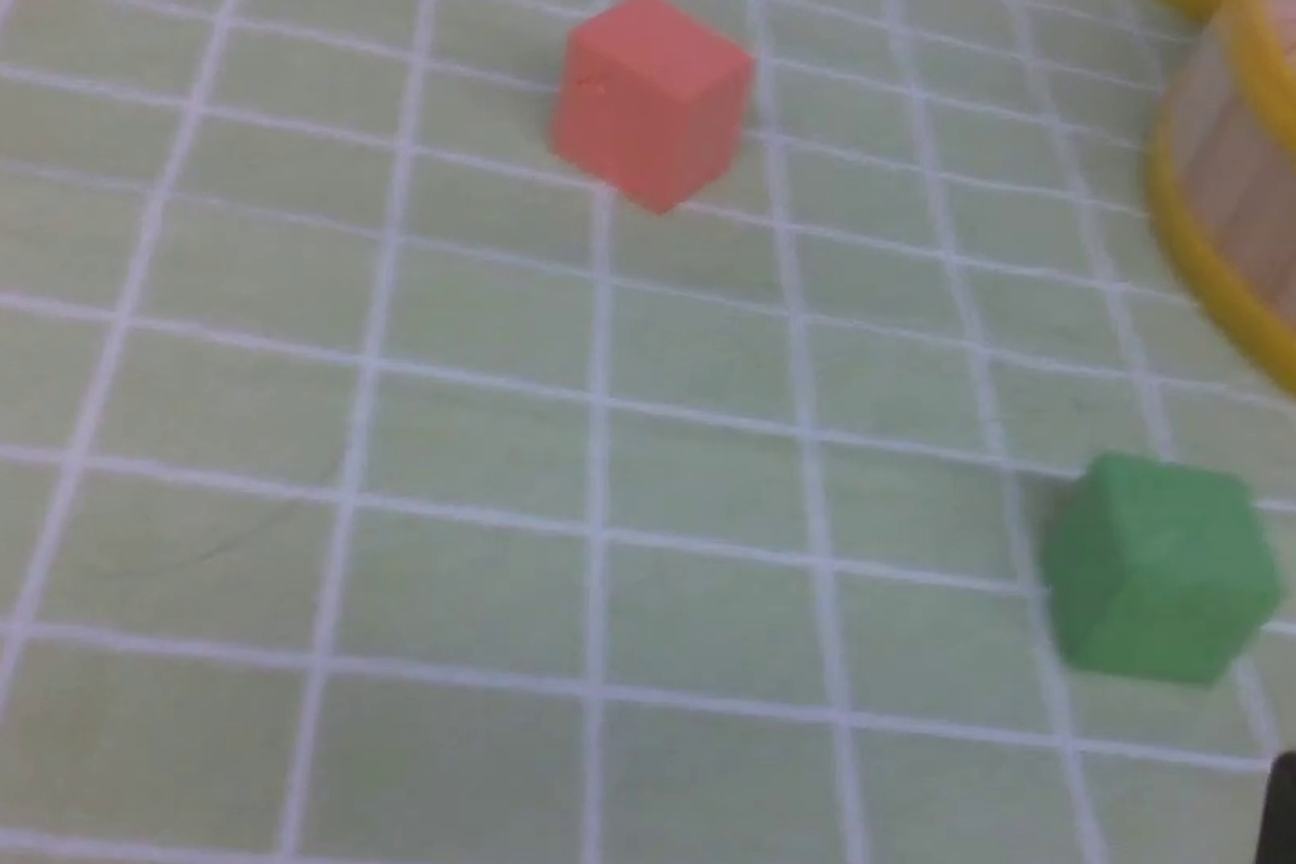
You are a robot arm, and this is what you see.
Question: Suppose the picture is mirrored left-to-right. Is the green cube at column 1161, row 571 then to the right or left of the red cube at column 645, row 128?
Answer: left

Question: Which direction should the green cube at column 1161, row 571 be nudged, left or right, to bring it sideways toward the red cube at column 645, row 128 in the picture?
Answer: left

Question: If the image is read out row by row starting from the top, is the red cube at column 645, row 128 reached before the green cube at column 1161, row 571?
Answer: yes

